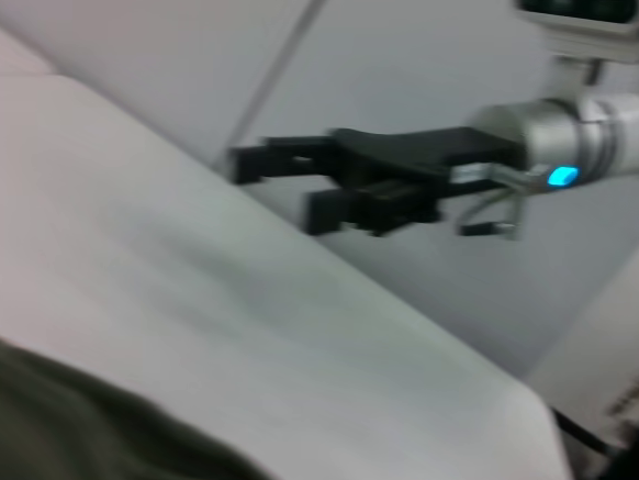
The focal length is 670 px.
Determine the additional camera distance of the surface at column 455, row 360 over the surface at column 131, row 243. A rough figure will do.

Approx. 16 centimeters.

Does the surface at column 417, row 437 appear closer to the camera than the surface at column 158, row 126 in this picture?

Yes.

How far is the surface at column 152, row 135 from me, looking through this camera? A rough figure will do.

Approx. 62 centimeters.

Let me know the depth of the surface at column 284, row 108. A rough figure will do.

Approx. 61 centimeters.

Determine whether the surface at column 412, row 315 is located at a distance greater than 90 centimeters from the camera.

No.

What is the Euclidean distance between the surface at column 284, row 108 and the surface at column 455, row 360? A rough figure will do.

Approx. 27 centimeters.

